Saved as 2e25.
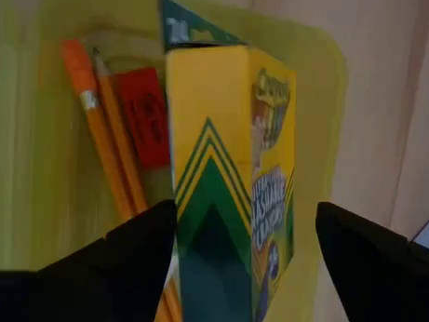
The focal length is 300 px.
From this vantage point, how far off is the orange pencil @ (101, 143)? Approx. 14.7 centimetres.
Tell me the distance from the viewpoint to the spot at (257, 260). Approx. 9.4 centimetres.
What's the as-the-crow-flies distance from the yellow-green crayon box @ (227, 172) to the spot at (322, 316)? Approx. 17.9 centimetres.
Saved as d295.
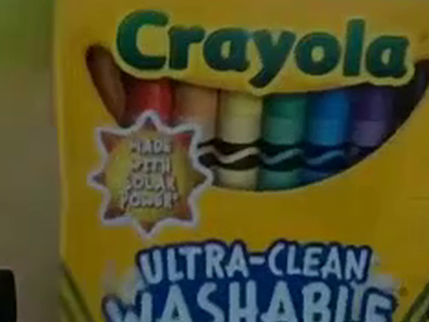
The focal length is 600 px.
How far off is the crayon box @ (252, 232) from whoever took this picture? Approx. 10.7 centimetres.
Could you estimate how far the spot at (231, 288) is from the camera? Approx. 10.7 centimetres.
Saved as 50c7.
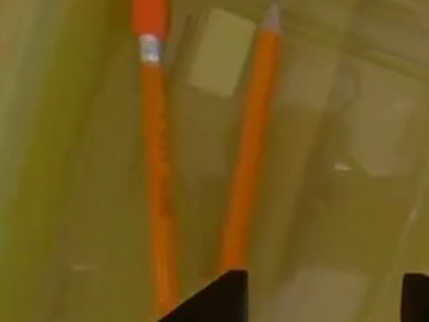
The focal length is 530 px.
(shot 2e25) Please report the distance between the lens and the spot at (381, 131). Approx. 20.6 centimetres.
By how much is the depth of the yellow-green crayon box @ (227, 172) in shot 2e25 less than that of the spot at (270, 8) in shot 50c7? 8.5 centimetres.
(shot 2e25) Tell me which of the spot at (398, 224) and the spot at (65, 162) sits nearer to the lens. The spot at (65, 162).
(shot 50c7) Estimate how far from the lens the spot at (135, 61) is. Approx. 17.5 centimetres.
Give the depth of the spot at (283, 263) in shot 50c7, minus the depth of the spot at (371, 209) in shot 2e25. -3.6 centimetres.
